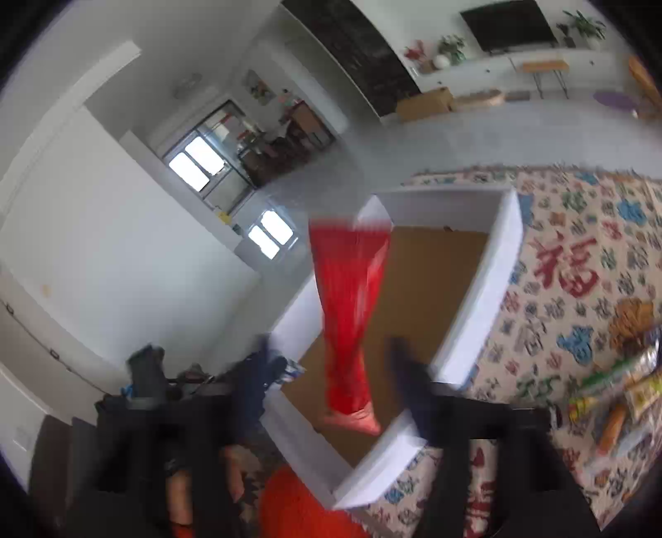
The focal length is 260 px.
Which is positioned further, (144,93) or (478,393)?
(144,93)

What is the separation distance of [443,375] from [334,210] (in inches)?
80.55

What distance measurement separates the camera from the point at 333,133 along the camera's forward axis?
371.4 cm

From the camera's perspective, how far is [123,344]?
140.6 centimetres

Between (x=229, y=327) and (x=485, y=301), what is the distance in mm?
2015

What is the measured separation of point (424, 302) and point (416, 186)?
217mm

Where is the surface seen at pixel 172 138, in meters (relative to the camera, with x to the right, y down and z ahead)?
(-2.751, -2.397, 3.437)

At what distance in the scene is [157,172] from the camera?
90.75 inches

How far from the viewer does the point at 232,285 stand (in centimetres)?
193.4

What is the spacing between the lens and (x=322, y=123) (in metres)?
3.634

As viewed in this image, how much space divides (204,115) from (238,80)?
0.943 metres

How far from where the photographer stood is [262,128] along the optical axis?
14.215 ft

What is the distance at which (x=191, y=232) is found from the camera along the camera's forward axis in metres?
1.657

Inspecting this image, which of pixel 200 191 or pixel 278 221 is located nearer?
pixel 278 221

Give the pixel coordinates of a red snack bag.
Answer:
[350,315]

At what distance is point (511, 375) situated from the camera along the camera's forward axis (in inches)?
9.54

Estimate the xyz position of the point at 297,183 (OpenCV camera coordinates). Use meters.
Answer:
(-0.426, -1.264, 3.408)

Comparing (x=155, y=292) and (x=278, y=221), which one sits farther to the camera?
(x=278, y=221)
